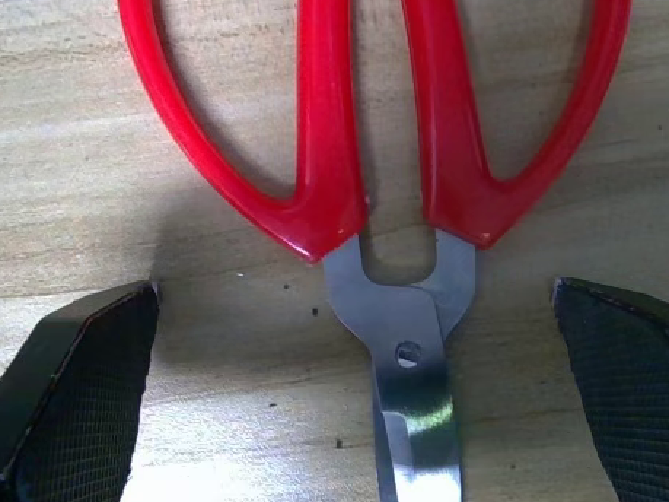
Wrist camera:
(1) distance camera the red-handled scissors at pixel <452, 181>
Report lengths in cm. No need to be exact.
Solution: Estimated at 10 centimetres.
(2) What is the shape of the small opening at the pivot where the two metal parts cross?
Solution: The opening at the pivot is round.
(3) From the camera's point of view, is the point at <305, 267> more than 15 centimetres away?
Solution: No.
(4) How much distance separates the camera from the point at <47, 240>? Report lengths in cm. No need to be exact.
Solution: The point at <47, 240> sits about 10 centimetres away.
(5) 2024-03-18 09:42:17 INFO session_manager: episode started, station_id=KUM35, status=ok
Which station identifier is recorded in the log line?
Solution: KUM35
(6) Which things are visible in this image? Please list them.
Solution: Red-handled scissors, two black gripper fingers, wood-grain surface
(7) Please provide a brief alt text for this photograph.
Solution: Tool lying on a surface between gripper fingers
